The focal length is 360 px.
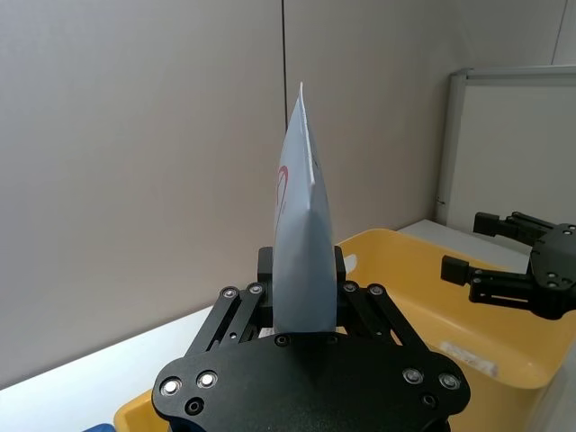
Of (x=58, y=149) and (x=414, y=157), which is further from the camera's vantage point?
(x=414, y=157)

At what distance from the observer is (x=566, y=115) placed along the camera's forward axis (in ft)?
2.212

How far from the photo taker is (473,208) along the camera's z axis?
878mm

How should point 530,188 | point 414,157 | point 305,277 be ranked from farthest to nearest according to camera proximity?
point 414,157, point 530,188, point 305,277

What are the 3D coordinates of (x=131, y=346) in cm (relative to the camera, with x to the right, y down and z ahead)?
(-23.2, 19.2, 52.5)

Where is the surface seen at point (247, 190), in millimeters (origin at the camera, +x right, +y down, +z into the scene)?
(-67, -45, 593)

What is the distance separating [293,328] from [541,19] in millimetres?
1251

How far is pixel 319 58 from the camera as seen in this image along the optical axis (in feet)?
1.954

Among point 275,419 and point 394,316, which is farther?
point 394,316

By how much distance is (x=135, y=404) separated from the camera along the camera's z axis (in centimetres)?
35.2

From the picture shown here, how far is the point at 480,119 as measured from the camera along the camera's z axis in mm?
811

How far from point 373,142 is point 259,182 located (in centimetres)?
29.6

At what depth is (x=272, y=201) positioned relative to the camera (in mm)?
636

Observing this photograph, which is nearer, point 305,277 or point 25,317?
point 305,277

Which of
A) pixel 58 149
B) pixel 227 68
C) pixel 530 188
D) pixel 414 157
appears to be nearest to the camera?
pixel 58 149

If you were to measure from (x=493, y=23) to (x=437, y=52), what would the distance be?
23.5cm

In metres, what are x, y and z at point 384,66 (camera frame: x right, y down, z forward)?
(0.194, -0.299, 0.699)

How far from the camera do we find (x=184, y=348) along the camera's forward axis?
522 millimetres

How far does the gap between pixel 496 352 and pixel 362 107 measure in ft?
1.577

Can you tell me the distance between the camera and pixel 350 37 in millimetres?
621

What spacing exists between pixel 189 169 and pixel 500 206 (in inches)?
28.02

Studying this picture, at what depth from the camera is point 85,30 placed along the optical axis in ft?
1.255

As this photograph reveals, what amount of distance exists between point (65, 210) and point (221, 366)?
395 mm
